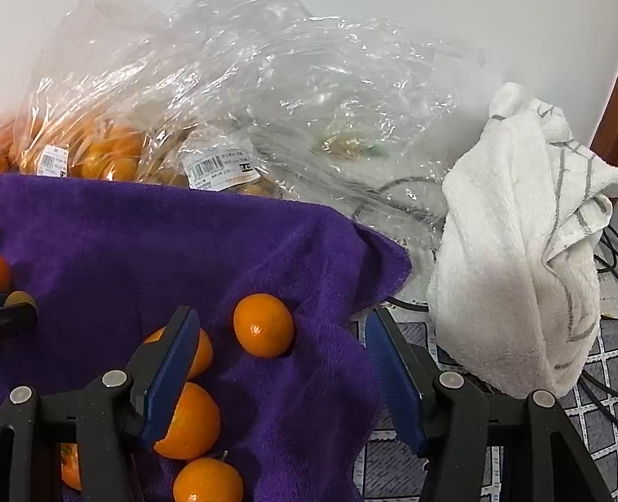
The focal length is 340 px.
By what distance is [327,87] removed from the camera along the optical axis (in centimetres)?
25.0

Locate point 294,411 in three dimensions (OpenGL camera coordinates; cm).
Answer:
(-0.5, -7.4, -14.4)

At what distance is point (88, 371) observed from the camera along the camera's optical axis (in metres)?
0.16

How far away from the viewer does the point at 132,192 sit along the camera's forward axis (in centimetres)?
21.6

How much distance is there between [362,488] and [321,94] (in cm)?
27.4

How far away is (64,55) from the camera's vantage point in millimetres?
225

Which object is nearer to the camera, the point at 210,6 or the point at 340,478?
the point at 340,478

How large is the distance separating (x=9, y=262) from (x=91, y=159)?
0.12m

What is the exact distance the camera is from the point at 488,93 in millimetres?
299

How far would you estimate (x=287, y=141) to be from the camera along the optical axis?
0.829ft

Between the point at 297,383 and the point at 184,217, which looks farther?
the point at 184,217

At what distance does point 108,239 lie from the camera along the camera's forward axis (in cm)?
22.3

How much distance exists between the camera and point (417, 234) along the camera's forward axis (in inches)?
9.80

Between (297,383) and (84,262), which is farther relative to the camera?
(84,262)

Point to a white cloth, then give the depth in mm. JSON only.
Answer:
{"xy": [520, 249], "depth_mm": 154}

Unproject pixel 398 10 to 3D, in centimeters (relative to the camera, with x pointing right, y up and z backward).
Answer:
(8.9, 22.0, -24.8)

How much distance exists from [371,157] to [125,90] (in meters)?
0.24

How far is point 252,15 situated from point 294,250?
0.21 meters
